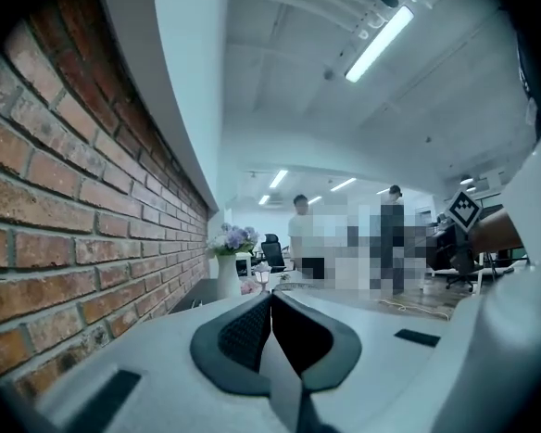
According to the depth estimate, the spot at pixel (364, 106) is 1.9m from the camera.
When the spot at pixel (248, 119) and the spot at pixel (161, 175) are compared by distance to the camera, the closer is the spot at pixel (161, 175).
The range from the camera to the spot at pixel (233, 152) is 1.8m.
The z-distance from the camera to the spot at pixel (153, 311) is 0.3m.
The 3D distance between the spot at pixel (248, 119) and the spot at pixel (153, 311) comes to 2.5m.
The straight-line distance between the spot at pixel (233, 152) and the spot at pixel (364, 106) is 2.5m.
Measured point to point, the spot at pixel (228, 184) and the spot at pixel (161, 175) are 1.2m apart.
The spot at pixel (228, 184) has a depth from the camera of 1.7m.
